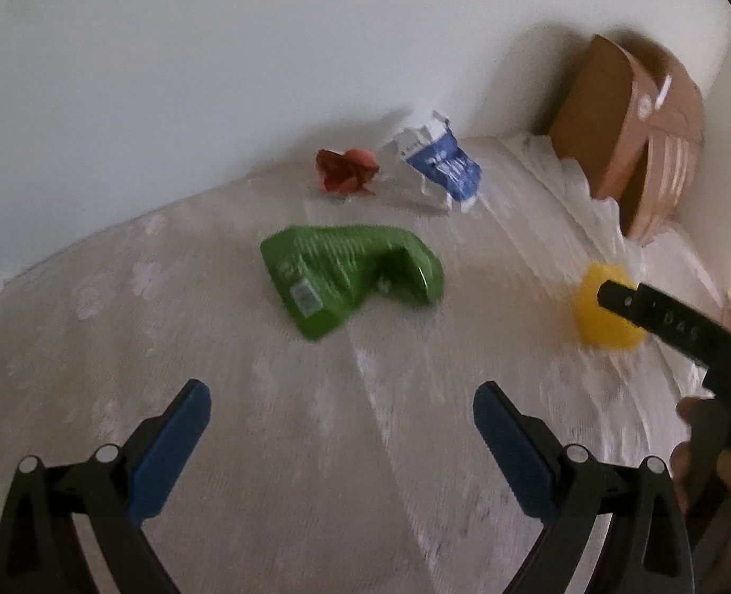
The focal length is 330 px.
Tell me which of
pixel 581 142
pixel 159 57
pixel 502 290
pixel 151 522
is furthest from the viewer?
pixel 581 142

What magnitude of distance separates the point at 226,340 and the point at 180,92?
0.561 ft

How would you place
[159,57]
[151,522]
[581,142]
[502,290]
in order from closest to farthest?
[151,522], [159,57], [502,290], [581,142]

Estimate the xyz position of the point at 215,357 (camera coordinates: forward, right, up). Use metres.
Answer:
(0.170, -0.085, -0.035)

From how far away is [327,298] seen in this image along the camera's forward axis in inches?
7.23

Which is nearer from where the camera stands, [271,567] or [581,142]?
[271,567]

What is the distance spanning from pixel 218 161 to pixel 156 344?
0.147 metres

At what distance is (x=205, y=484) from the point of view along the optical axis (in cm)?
13.4

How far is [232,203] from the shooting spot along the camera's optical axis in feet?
0.755

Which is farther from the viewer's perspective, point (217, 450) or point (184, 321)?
point (184, 321)

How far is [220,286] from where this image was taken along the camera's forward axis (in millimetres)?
194

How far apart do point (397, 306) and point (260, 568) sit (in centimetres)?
17.4

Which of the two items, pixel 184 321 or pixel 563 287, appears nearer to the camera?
pixel 184 321

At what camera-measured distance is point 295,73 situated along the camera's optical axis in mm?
193

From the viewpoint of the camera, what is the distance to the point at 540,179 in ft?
1.025

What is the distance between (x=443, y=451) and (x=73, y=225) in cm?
31.6

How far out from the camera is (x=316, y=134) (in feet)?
0.803

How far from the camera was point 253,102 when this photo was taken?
0.197m

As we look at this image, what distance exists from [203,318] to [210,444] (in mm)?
77

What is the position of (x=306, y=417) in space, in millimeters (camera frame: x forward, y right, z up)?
(162, -30, -64)

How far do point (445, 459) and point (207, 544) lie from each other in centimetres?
13.7

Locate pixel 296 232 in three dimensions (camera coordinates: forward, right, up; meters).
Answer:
(0.186, -0.040, 0.038)

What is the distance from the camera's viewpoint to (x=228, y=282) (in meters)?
0.196
